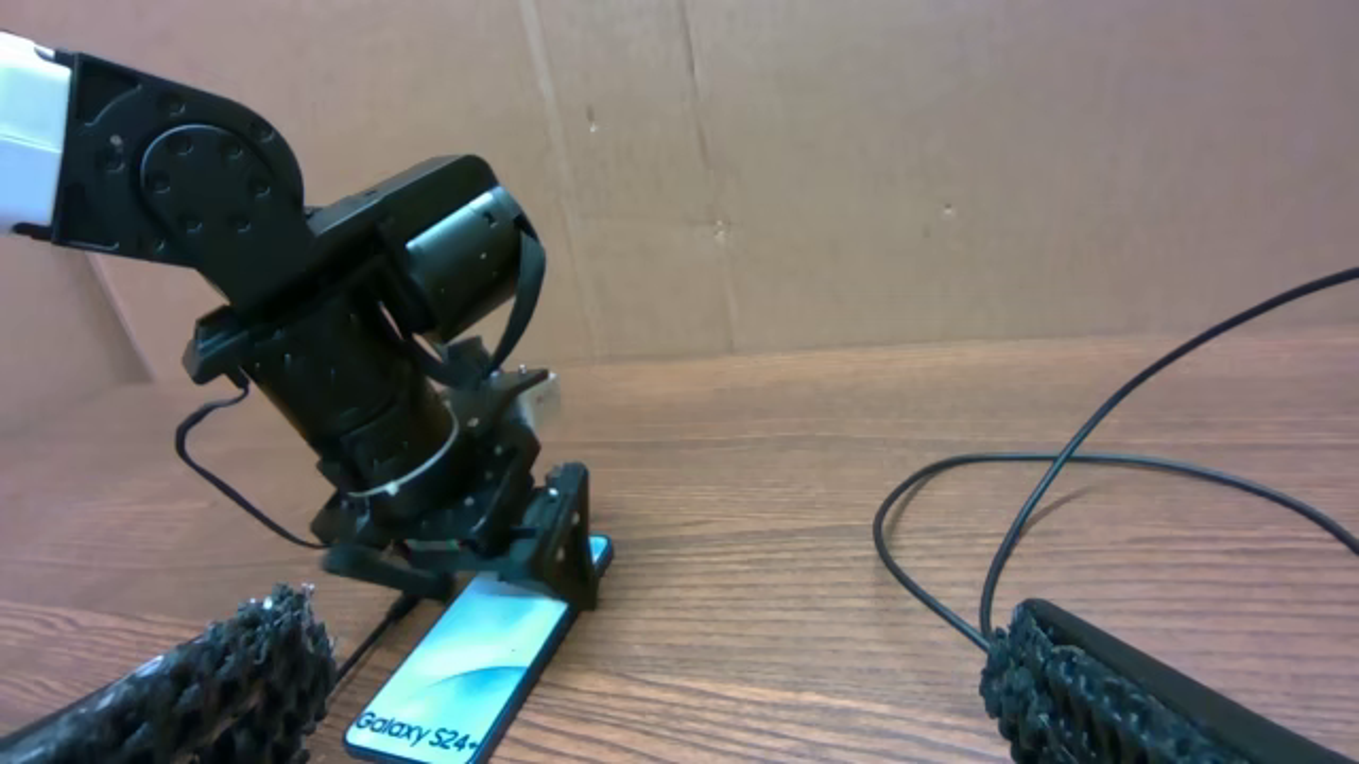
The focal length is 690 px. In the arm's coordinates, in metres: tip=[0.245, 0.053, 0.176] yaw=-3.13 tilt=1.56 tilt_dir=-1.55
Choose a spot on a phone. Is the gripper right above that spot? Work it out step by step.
Phone: at (436, 718)
Spot straight below the gripper: below the image
Error right in the image ≈ -0.143 m
Error up in the image ≈ 0.144 m
Image right, in the arm's axes = (cos(yaw), sin(yaw)) = (cos(-3.13), sin(-3.13)) = (-1.000, -0.012)
Image up, in the arm's axes = (-sin(yaw), cos(yaw)) = (0.012, -1.000)
Move = error right · image right + error up · image up = -0.143 · (-1.000, -0.012) + 0.144 · (0.012, -1.000) = (0.145, -0.142) m
Goal = tip + move = (0.245, 0.053) + (0.145, -0.142) = (0.390, -0.089) m
Length of the move = √(0.145² + (-0.142)²) = 0.203 m
Lined up (within 0.02 m)? 0.203 ≥ 0.02, so no
